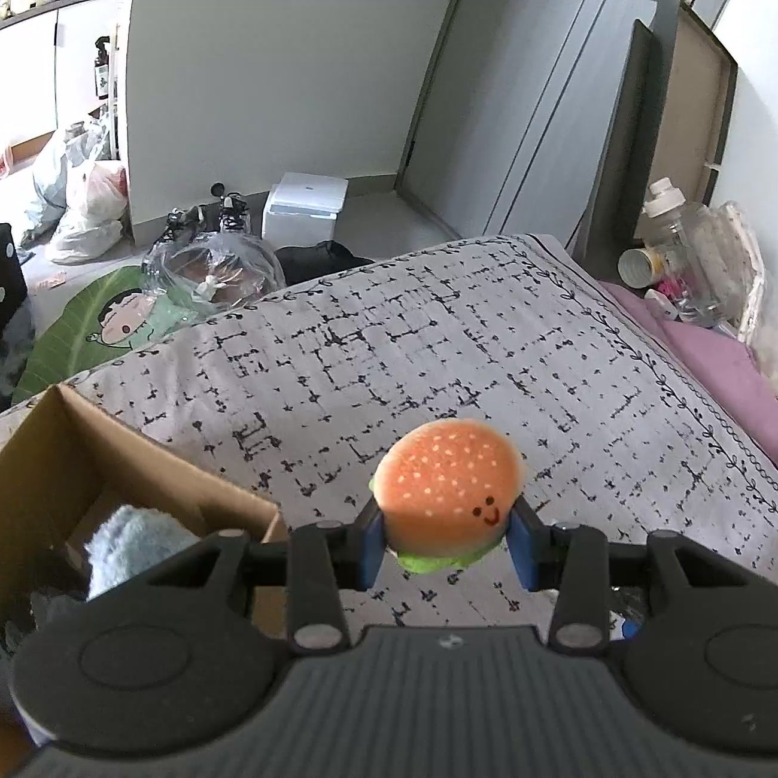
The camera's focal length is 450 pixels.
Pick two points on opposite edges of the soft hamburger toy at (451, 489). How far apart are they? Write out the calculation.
True size ≈ 4.7 cm
Edge pixels: (431, 422), (473, 562)
Size in the image = sqrt((473 - 431)^2 + (562 - 422)^2) = 146 px
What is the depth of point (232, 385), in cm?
29.0
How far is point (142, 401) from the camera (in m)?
0.260
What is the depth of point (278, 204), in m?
1.000
